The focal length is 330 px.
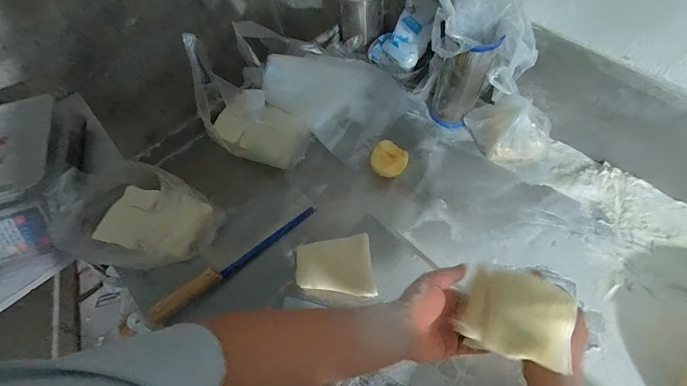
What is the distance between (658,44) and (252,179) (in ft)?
2.256

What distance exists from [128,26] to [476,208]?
0.988 meters

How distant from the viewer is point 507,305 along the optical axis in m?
0.344

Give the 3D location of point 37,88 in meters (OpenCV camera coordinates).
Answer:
(-0.734, -0.251, 0.803)

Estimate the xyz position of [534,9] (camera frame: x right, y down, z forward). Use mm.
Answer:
(313, -301, 549)

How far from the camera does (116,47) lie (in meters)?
0.911

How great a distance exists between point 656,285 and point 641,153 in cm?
22.1

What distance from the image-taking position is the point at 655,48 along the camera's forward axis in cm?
47.4

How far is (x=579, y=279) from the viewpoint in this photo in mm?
553

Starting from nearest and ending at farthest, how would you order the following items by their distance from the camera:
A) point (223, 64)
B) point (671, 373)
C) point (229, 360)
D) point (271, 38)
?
point (229, 360) → point (671, 373) → point (271, 38) → point (223, 64)

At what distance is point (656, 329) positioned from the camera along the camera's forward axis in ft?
1.659

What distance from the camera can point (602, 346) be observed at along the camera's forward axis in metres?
0.504

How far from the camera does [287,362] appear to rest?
331 millimetres

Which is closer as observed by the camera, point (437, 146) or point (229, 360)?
point (229, 360)

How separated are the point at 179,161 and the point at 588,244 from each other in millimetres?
812

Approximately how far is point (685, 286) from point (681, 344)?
0.323 ft

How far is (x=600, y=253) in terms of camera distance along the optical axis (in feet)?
1.862

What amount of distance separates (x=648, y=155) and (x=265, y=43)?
74.4 cm

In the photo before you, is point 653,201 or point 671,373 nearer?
point 671,373

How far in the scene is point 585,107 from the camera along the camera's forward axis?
1.949 ft

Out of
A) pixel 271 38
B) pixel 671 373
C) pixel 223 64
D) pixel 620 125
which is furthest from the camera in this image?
pixel 223 64

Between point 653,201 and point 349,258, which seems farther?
point 653,201

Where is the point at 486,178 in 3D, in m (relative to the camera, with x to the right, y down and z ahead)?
(0.280, -0.028, 0.652)
